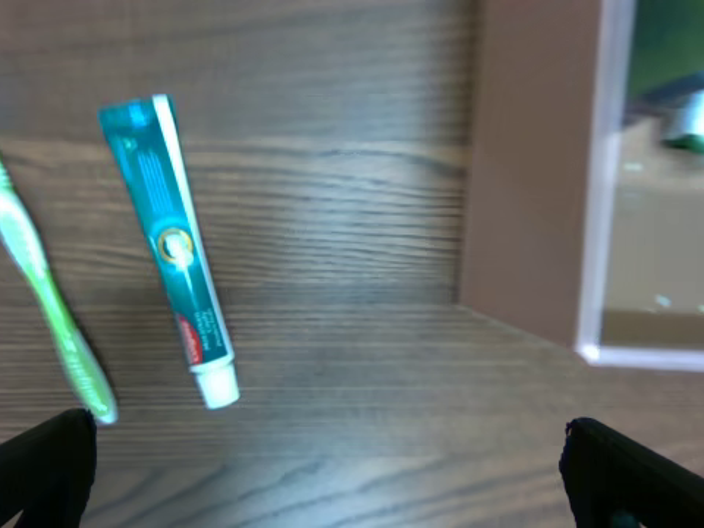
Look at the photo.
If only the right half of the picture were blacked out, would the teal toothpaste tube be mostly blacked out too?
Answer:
no
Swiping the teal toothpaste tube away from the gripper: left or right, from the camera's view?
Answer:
left
